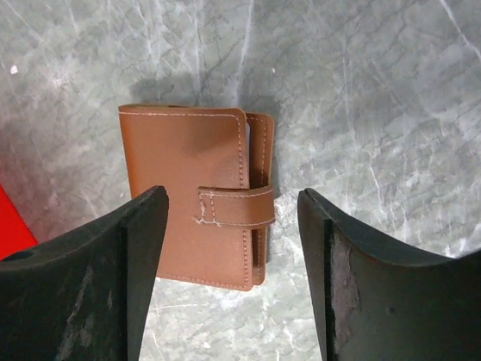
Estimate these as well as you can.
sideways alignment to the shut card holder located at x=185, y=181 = Left by 2.8 centimetres.
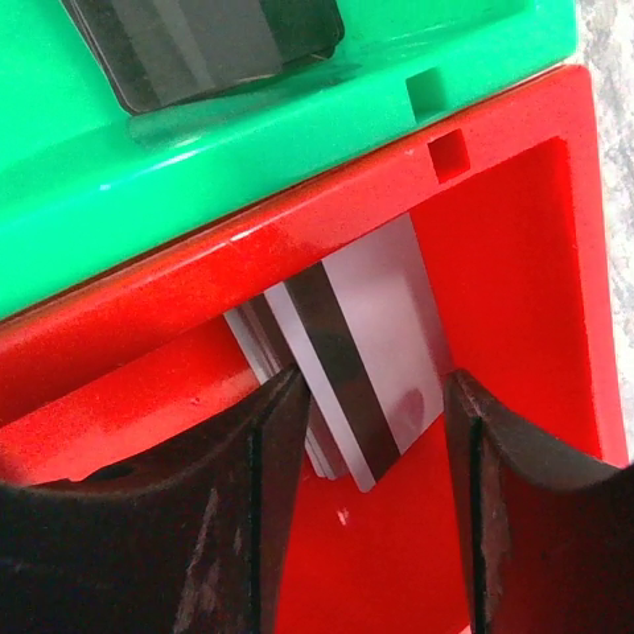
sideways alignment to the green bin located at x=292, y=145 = Left by 1.1 centimetres.
